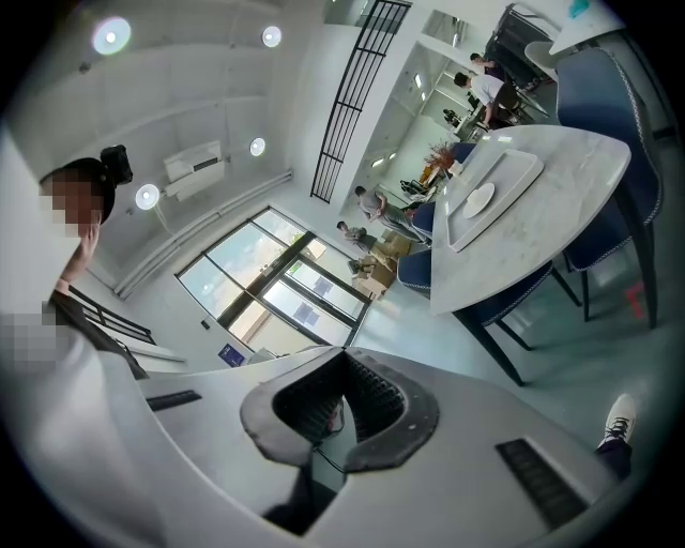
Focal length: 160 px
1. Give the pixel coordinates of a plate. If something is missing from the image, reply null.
480,198
